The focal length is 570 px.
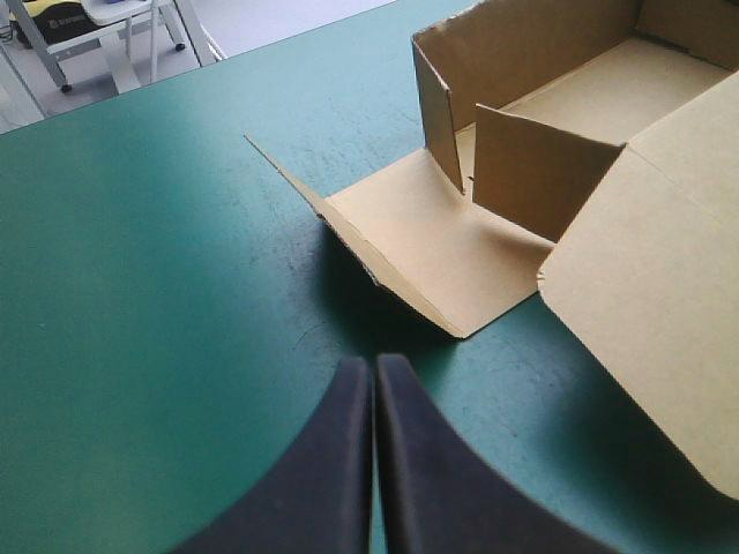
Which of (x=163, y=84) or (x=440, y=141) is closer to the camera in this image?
(x=440, y=141)

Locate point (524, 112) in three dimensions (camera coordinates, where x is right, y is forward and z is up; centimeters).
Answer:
(14.2, 50.9, 12.1)

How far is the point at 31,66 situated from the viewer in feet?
9.96

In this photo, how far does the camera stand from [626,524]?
26.9cm

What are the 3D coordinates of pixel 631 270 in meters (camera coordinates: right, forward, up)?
(0.115, 0.250, -0.010)

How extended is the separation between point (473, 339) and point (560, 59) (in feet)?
1.00

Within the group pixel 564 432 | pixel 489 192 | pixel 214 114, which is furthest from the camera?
pixel 214 114

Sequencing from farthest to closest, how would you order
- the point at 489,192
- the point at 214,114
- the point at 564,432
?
1. the point at 214,114
2. the point at 489,192
3. the point at 564,432

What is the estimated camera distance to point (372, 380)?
0.11 meters

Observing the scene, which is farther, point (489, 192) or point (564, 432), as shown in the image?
point (489, 192)

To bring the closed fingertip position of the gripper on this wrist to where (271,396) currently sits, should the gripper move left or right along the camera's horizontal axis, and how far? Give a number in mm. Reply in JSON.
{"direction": "left", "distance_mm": 59}

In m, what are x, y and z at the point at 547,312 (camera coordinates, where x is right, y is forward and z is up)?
(0.115, 0.360, -0.040)

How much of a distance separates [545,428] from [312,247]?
0.21 meters

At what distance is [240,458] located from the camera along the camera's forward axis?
0.33 m

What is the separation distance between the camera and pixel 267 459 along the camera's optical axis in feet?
1.06

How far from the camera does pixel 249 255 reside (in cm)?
44.8

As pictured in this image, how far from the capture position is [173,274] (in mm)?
448

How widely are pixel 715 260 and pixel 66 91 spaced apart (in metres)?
3.15

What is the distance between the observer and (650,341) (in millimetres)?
239

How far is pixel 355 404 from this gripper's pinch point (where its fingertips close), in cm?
2.6

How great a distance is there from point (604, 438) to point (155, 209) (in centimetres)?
40.2

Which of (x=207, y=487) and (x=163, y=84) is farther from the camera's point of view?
(x=163, y=84)

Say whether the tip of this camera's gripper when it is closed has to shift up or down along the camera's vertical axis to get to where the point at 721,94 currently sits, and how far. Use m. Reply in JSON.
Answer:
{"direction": "up", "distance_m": 0.099}

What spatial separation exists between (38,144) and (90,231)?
0.670 ft

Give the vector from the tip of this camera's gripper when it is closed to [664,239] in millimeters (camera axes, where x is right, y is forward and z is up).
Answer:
(125, 124, 35)

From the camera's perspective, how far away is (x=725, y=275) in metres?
0.23

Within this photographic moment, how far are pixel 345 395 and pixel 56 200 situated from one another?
546 mm
